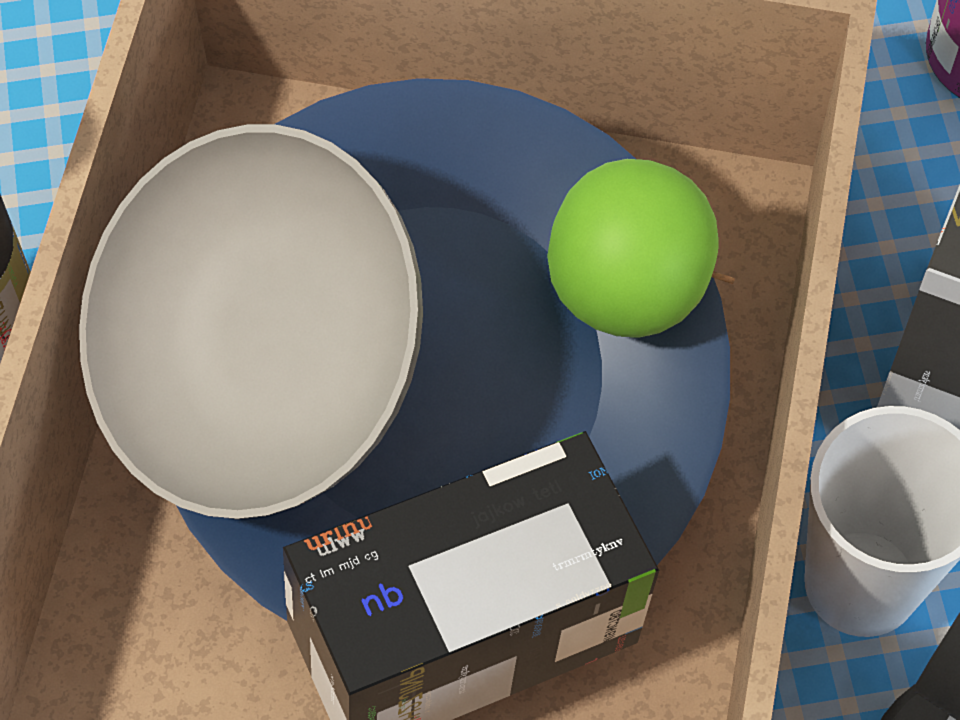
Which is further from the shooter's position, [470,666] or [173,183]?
[173,183]

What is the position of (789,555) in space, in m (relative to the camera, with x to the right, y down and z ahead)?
(0.110, 0.070, 0.795)

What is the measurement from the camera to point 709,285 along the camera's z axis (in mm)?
898

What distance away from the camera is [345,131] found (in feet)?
2.946

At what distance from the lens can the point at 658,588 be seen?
91.4 centimetres

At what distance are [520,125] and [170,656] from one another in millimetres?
257

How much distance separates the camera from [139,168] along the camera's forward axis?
94.2 centimetres

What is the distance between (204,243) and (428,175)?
0.097 metres

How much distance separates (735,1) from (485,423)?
0.199 m

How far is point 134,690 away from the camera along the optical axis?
0.896 metres

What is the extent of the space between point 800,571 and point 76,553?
299 mm

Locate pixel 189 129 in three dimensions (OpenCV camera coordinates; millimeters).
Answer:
(-132, -105, 1014)

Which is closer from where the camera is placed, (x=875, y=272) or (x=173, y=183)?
(x=173, y=183)

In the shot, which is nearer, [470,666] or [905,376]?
[470,666]

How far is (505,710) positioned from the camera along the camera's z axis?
89.2 cm

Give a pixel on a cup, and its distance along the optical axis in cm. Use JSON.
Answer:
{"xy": [884, 515], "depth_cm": 90.8}

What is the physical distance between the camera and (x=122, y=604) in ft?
2.994

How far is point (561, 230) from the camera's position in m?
0.854

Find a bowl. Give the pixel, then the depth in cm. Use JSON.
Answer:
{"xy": [250, 321], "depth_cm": 86.6}
